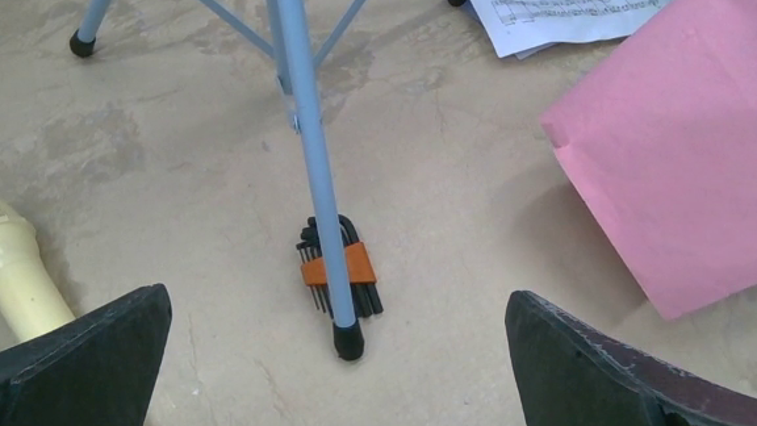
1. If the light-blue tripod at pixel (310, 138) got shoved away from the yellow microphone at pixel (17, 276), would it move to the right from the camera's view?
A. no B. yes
B. yes
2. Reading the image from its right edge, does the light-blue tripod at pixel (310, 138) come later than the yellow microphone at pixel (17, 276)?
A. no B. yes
A. no
